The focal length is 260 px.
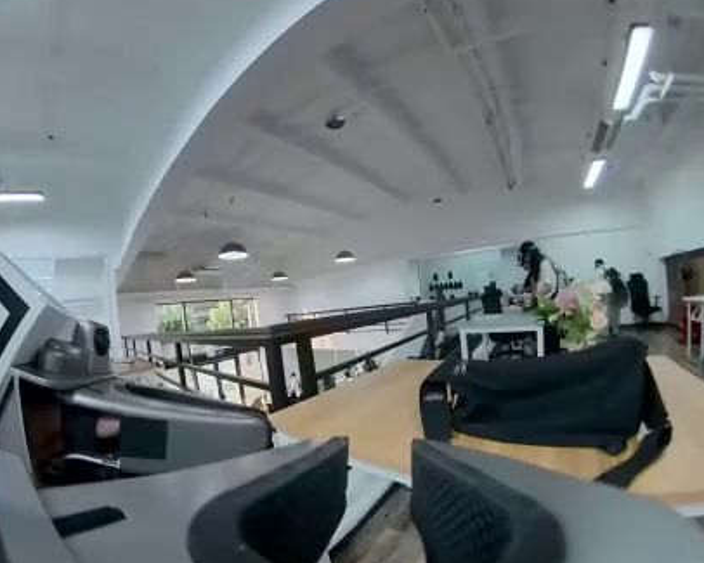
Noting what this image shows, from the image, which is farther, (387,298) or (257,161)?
(387,298)

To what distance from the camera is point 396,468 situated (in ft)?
1.373

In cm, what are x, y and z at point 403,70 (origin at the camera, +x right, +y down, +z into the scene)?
(53.8, -247.1, 261.0)

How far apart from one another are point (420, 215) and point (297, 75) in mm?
4750

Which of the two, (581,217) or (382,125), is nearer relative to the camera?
(382,125)

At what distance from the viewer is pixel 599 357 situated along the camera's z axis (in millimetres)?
345

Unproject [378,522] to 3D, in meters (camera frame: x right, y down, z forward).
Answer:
(0.109, 1.160, 0.953)

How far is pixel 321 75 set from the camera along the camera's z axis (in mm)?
2687

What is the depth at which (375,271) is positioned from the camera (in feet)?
23.102

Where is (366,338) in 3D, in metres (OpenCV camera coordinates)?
(0.393, 1.555, 6.987)

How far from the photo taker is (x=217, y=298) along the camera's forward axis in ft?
21.891

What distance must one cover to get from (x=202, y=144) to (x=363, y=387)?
5.504 ft

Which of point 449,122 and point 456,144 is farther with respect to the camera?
point 456,144

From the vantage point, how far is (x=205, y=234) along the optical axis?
6.035 meters

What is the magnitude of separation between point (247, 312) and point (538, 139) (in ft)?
24.643

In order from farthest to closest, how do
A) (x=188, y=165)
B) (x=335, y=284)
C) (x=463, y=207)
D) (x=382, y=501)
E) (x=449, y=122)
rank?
1. (x=335, y=284)
2. (x=463, y=207)
3. (x=449, y=122)
4. (x=188, y=165)
5. (x=382, y=501)

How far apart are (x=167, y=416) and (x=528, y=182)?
6849mm

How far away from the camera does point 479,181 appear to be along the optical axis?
5.434m

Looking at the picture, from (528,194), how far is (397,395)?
624.0 cm

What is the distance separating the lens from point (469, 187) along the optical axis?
226.32 inches

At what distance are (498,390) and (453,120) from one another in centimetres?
422.9

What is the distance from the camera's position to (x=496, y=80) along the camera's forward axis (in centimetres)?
239.4

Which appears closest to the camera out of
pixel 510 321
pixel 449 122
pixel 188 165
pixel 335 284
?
pixel 188 165
